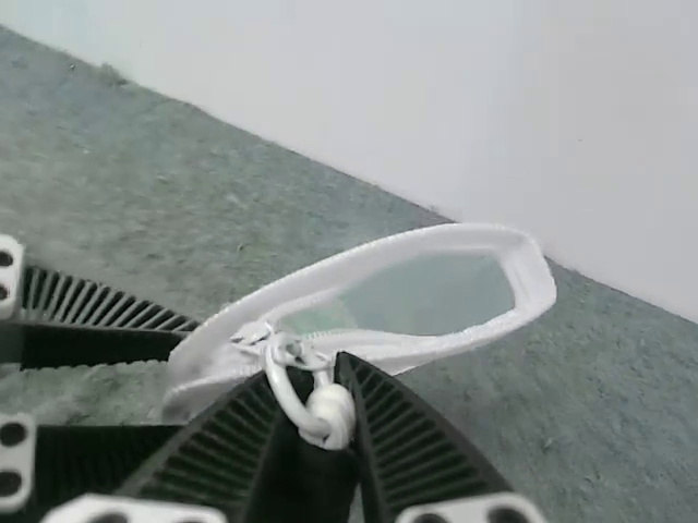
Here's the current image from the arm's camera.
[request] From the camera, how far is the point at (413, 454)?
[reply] approximately 9.1cm
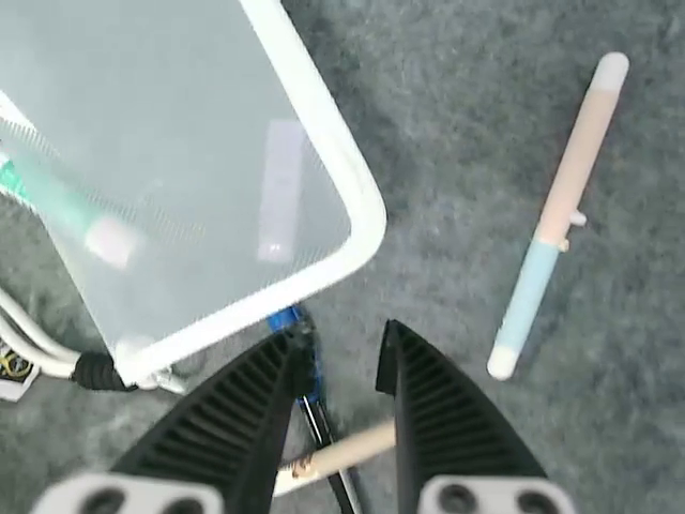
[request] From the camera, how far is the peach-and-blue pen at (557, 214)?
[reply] approximately 20.4cm
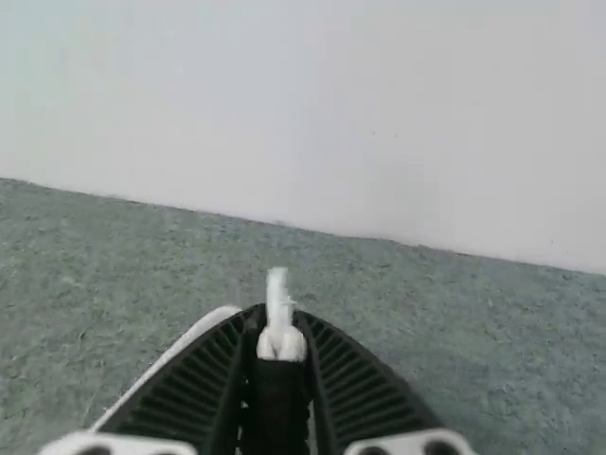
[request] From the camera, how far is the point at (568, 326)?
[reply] approximately 41.1cm
